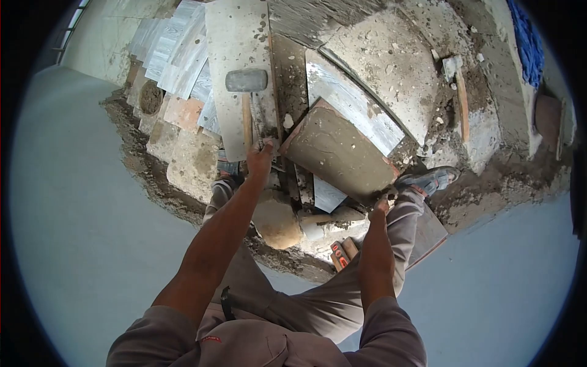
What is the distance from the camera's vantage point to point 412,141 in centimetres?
54.3

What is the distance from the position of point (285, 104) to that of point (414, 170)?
561 millimetres

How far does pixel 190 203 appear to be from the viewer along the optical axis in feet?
3.208

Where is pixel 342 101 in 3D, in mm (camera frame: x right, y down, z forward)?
(118, -242, 458)

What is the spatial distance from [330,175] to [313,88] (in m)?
0.270

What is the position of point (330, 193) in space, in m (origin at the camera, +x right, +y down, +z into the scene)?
(0.110, 0.007, 0.654)

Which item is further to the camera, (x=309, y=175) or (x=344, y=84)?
(x=309, y=175)

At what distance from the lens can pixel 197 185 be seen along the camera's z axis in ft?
3.290

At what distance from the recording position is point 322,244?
1198mm

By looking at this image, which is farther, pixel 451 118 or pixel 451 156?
pixel 451 156

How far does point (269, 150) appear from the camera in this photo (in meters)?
0.463

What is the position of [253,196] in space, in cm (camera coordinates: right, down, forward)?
(-9.6, 1.0, 39.3)

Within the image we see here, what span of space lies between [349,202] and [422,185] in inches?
11.67

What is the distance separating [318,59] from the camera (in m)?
0.384

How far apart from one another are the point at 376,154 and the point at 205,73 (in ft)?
2.353

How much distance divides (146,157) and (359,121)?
134.0cm

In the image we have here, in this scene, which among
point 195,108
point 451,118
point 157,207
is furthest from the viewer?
point 157,207

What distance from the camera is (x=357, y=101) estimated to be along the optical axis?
458 millimetres

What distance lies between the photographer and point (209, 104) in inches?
23.07

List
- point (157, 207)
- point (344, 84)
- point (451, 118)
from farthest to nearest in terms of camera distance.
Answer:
1. point (157, 207)
2. point (451, 118)
3. point (344, 84)

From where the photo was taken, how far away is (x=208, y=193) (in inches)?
40.43

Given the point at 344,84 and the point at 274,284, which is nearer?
the point at 344,84

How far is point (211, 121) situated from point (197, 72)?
0.780 feet
